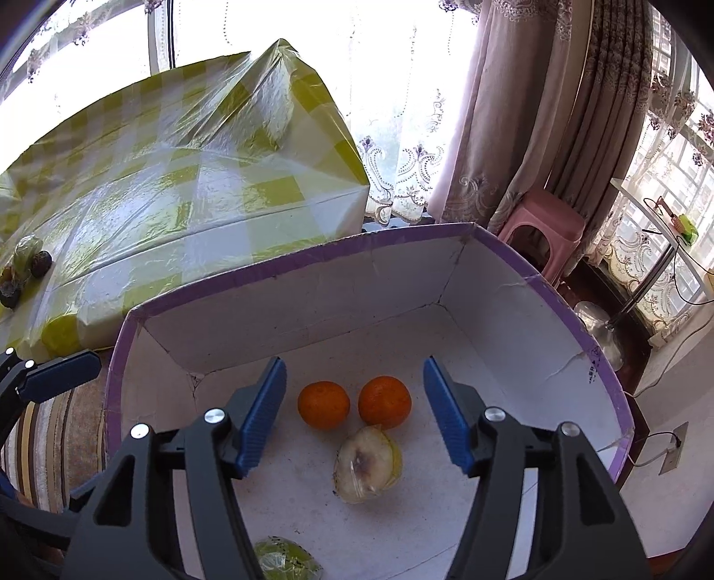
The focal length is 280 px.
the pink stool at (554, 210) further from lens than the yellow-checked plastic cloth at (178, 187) yep
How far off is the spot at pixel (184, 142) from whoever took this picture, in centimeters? approximately 35.3 cm
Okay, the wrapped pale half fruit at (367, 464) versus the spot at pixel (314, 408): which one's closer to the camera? the wrapped pale half fruit at (367, 464)
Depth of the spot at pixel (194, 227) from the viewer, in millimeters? approximately 209 mm
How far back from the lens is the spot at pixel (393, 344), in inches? approximately 10.8 in
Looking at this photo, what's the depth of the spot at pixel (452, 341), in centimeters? approximately 27.9 cm
